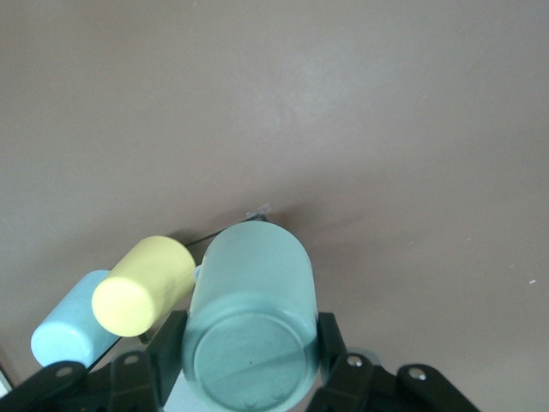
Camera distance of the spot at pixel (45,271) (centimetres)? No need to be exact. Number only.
46
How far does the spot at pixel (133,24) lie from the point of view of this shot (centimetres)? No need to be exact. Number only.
39
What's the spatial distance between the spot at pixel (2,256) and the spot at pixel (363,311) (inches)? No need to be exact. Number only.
20
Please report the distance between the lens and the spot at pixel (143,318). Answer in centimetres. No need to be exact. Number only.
29
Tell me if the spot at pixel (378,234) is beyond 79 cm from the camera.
no
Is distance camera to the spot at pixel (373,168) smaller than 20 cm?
no
